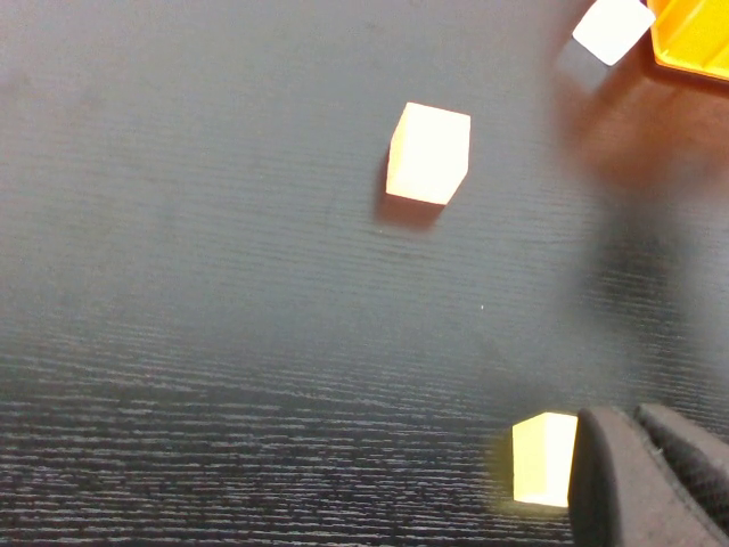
> Could you work out the distance between the spot at pixel (512, 25) and the spot at pixel (97, 229)? Answer in cm. Round it.
The real-world distance between the spot at pixel (512, 25) and the spot at pixel (97, 229) is approximately 32cm.
> Could you estimate how far the spot at pixel (97, 229) is from the camera? Answer in cm. Round it.
From the look of it, the spot at pixel (97, 229) is 36cm from the camera.
> How much is the distance from the spot at pixel (467, 205) to the spot at pixel (197, 507)? Answer in cm. Round it.
The distance separating the spot at pixel (467, 205) and the spot at pixel (197, 507) is roughly 35cm.
> Which is nearer to us in this shot, the spot at pixel (275, 145) or the spot at pixel (512, 25)?
Of the spot at pixel (275, 145) and the spot at pixel (512, 25), the shallower in depth is the spot at pixel (275, 145).
> what depth is the spot at pixel (637, 188) at
Answer in cm. Round it.
From the lens, the spot at pixel (637, 188) is about 45cm away.
> I'd like to know the distance between the spot at pixel (275, 145) and the spot at pixel (637, 188). Answer in cm. Round it.
From the spot at pixel (275, 145) to the spot at pixel (637, 188) it is 23cm.
> Is the spot at pixel (467, 205) nearer the camera than the spot at pixel (197, 507) is?
no
> What distance is the spot at pixel (455, 222) from the camera at? Answer in cm. Round it.
The z-distance from the camera to the spot at pixel (455, 222) is 41cm.
